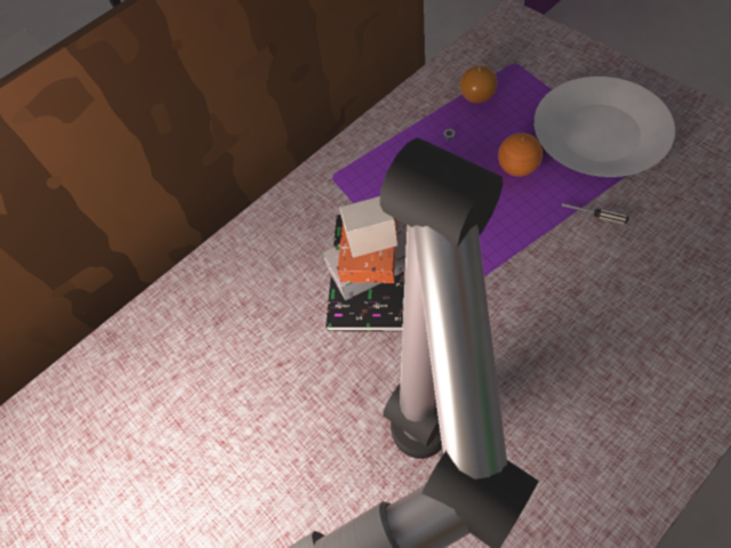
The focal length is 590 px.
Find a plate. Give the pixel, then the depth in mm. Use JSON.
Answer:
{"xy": [604, 126], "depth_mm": 1057}

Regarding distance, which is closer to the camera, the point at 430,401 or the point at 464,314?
the point at 464,314

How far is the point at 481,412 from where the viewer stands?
1.366ft

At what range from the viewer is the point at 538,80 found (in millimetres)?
1135

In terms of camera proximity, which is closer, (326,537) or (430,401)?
(326,537)

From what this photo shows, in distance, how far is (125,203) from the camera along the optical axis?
3.938 ft

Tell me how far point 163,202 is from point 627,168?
926mm

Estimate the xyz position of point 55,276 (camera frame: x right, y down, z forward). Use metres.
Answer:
(-0.627, 0.006, 1.186)

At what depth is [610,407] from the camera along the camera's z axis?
82.0 centimetres

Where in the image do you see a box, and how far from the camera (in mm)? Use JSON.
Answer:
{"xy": [368, 227], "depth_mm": 813}

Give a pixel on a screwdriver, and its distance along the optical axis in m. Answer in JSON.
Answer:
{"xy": [603, 214], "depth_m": 0.956}

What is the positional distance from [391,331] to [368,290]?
0.08 meters

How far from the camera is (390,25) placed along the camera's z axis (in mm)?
1456

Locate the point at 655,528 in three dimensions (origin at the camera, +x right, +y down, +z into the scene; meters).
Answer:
(0.366, 0.321, 0.741)

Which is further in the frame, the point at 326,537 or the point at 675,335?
the point at 675,335

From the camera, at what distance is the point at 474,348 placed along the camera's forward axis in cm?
41.2

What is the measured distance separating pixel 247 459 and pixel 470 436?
511mm

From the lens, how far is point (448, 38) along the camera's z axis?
229.4 cm

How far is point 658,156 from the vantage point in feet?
3.25

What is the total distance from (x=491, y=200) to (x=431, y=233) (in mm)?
51
